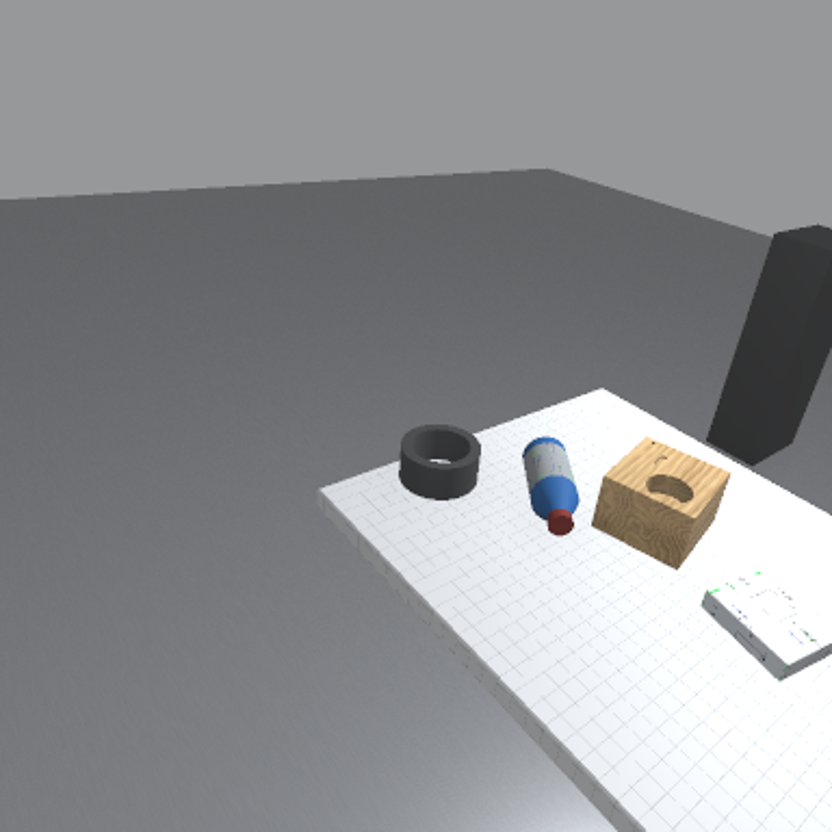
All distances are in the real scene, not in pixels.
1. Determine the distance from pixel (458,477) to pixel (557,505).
12.8 cm
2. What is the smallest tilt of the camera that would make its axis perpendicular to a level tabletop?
59°
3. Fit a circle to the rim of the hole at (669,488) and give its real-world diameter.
5.5 cm
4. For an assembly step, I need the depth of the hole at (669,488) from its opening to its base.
2.8 cm
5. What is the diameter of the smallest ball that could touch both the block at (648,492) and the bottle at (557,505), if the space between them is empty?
2.0 cm
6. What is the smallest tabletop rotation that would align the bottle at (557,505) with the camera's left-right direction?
88°
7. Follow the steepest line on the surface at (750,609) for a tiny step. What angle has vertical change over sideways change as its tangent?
1°
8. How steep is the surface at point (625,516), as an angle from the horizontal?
90°
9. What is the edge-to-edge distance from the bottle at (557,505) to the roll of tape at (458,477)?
5.9 cm
